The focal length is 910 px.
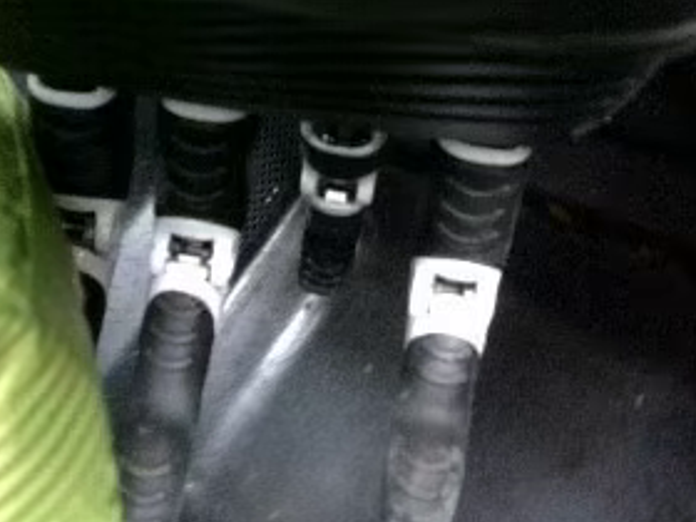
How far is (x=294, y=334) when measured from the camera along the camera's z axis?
394 millimetres

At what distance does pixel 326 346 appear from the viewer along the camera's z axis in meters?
0.39

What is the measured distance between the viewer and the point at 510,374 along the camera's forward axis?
0.35 meters

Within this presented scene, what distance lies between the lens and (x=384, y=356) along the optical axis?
1.218ft

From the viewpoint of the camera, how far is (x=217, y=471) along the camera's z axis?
377 millimetres

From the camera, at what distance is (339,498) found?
0.35 meters

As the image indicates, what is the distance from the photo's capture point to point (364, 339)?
379mm

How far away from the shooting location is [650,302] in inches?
12.99
